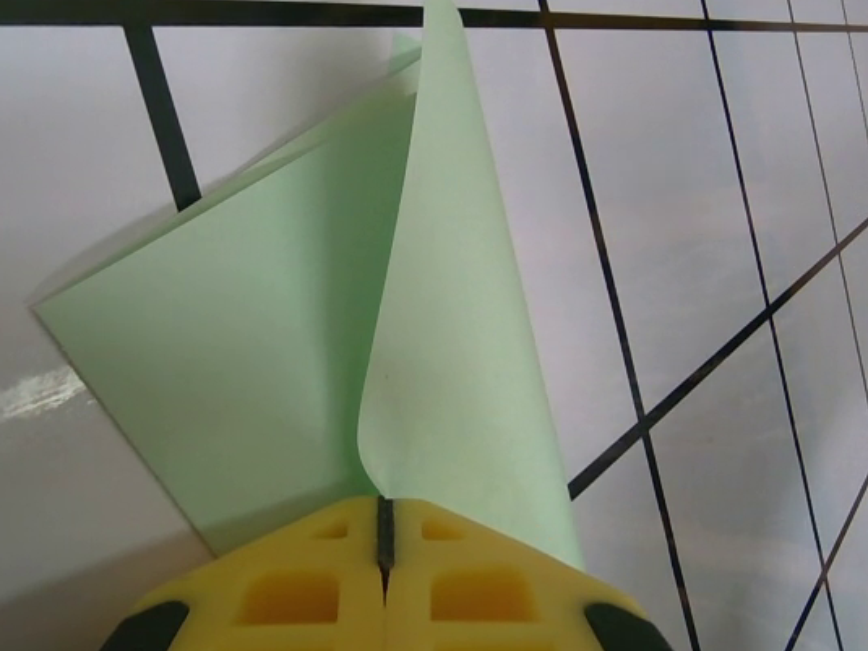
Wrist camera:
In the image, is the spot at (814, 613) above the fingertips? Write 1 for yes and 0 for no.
0
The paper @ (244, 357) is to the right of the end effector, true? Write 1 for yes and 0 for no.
0
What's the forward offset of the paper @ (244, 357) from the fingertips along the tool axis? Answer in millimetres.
7 mm
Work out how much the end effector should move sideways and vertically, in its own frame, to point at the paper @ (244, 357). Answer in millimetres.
left by 20 mm, then up by 26 mm
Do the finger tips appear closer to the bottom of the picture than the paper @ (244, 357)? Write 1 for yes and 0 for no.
1
